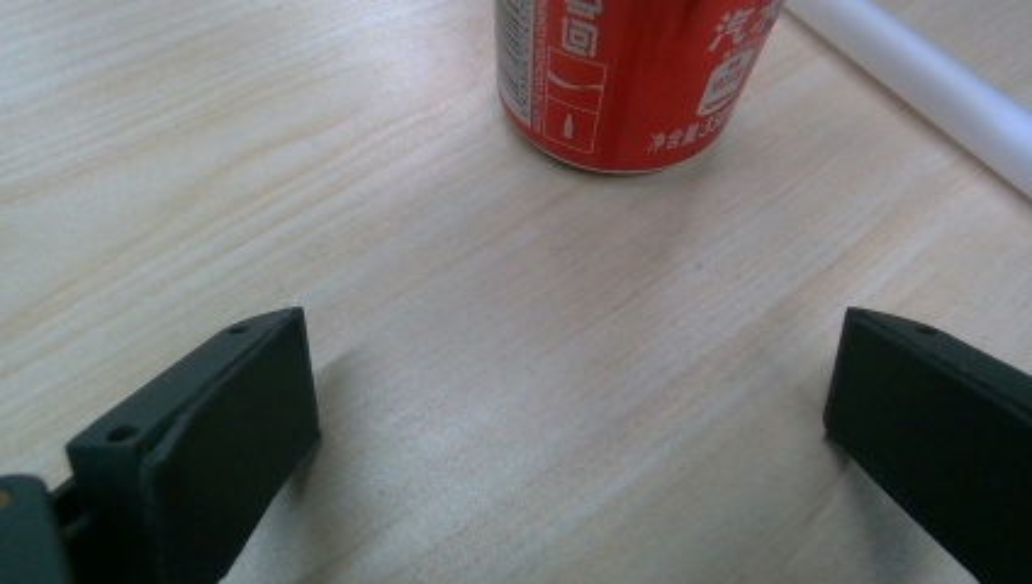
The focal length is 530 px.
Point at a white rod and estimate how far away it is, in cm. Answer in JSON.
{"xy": [972, 113], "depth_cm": 12.7}
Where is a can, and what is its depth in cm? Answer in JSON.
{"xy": [624, 71], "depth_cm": 9.8}
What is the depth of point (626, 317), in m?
0.108
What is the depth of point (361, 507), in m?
0.092
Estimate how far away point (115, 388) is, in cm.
10.1
